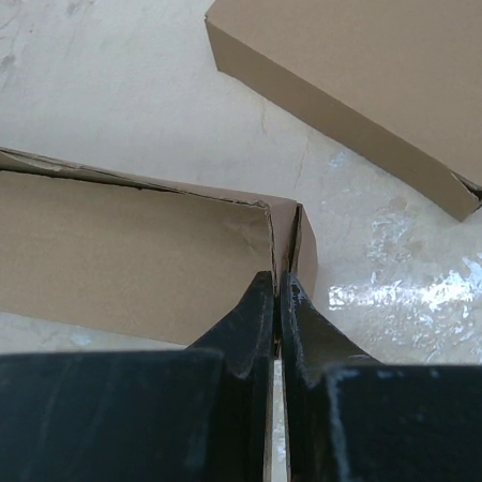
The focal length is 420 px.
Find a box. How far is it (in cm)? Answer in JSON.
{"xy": [53, 240], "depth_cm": 19.2}
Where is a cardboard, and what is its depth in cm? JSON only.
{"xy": [434, 70], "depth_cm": 29.8}
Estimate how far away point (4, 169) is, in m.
0.201
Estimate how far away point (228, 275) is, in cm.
17.3
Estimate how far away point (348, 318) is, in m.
0.330
